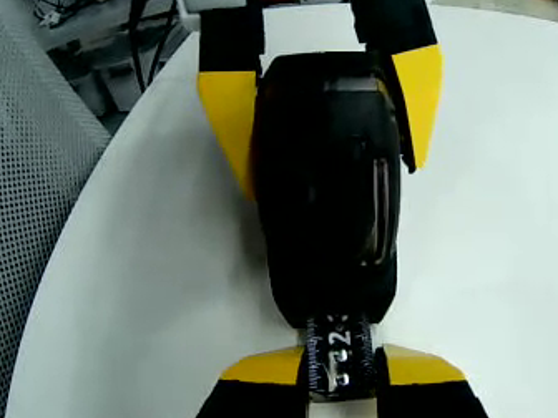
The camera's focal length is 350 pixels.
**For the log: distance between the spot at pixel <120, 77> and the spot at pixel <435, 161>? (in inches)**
Around 54.5 in.

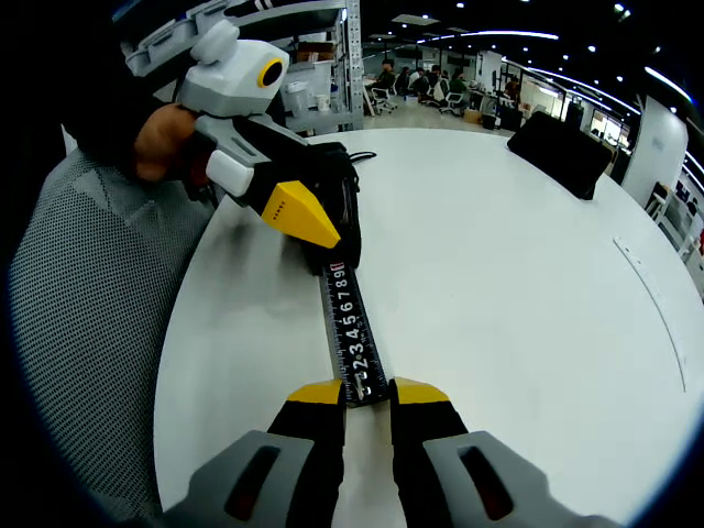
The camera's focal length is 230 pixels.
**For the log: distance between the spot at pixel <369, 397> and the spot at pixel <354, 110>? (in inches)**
Around 39.1 in.

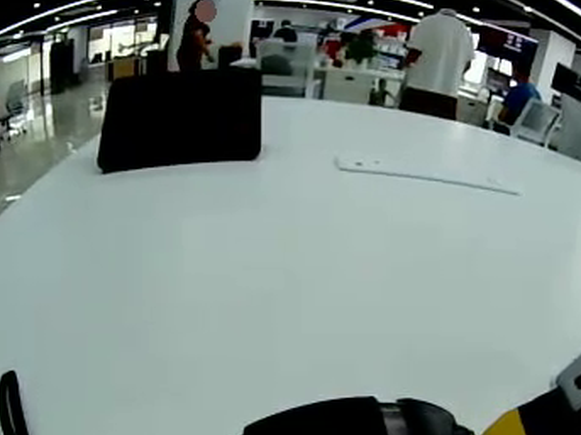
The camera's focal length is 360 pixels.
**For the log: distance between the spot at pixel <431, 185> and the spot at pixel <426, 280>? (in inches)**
Around 7.7 in.

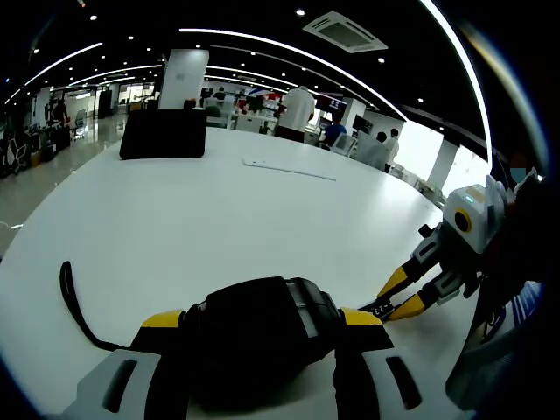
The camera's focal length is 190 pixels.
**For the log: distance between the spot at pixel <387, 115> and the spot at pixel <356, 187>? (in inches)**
Around 281.4 in.

